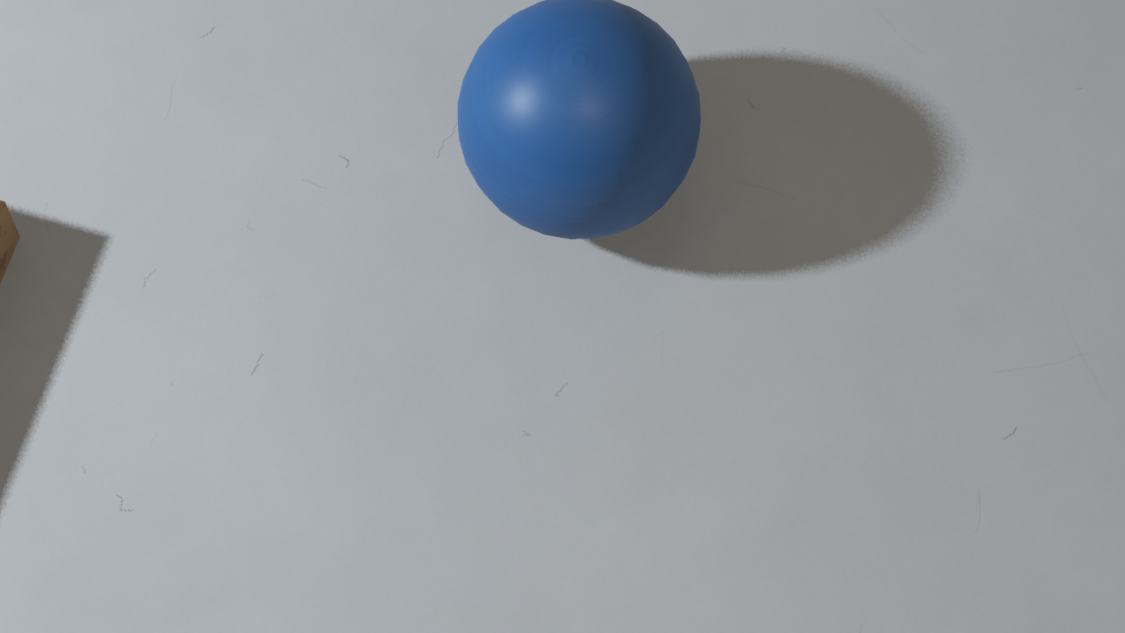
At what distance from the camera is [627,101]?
655mm

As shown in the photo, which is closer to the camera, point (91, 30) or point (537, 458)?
point (537, 458)

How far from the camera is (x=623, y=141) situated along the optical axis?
65.6 centimetres

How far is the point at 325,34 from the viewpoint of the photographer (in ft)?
2.372

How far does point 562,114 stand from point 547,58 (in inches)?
0.54

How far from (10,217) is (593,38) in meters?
0.146

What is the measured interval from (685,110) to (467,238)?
0.067 metres

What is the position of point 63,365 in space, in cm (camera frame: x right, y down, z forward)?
(-11.8, 1.2, 68.9)

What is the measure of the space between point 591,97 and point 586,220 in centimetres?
3.0

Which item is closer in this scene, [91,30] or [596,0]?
[596,0]

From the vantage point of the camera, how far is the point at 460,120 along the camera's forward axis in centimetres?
67.5

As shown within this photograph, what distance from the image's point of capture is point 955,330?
69.0 centimetres

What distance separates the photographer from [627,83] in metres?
0.656

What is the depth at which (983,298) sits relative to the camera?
2.276 ft

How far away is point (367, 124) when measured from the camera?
713mm

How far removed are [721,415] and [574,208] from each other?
0.062 m

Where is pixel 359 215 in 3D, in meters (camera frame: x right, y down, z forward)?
(-0.049, -0.024, 0.704)

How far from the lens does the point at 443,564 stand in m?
0.669

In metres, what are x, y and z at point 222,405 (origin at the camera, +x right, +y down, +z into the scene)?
(-0.079, 0.021, 0.685)

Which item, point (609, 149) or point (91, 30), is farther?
point (91, 30)

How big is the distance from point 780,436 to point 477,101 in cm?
10.5
